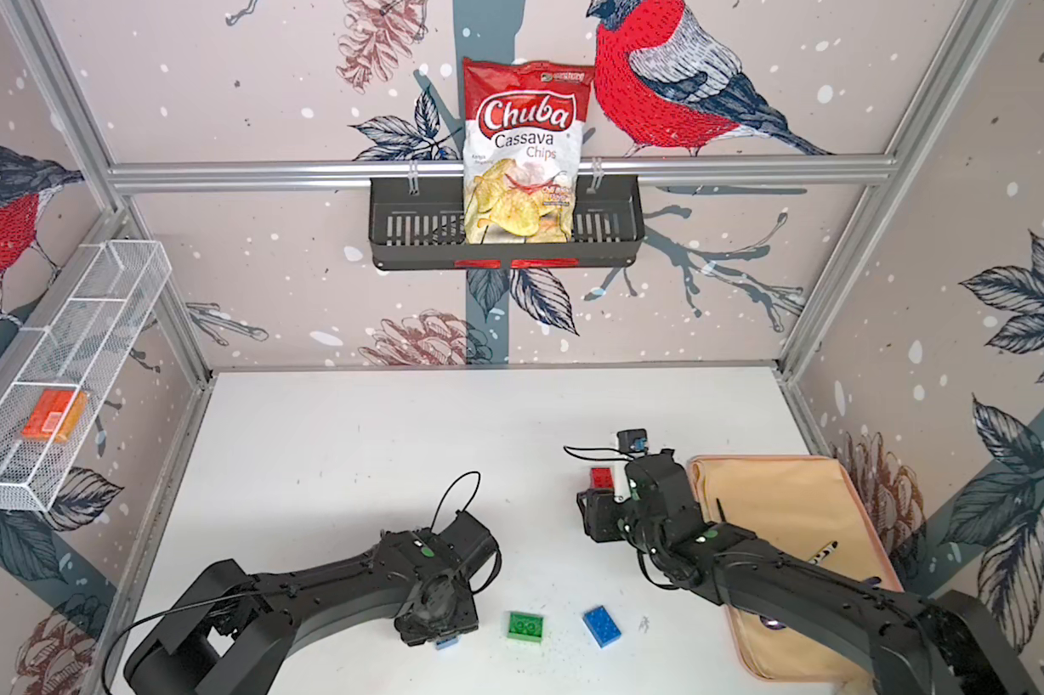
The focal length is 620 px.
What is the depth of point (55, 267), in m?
0.864
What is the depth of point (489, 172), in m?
0.875
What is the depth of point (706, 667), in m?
0.860
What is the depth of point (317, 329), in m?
1.219
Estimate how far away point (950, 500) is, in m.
0.875
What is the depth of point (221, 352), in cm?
125.0
